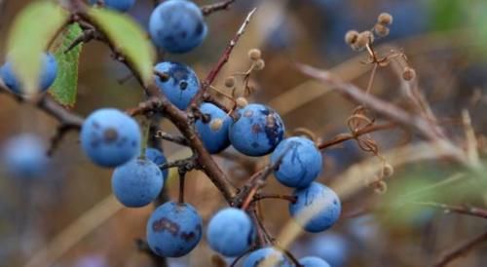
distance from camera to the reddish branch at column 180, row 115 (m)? about 0.301m
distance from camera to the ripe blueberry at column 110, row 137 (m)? about 0.277m
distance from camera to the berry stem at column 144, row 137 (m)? about 0.299m
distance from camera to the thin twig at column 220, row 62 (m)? about 0.313m
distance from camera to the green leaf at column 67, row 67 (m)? about 0.337m
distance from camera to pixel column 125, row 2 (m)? about 0.348m
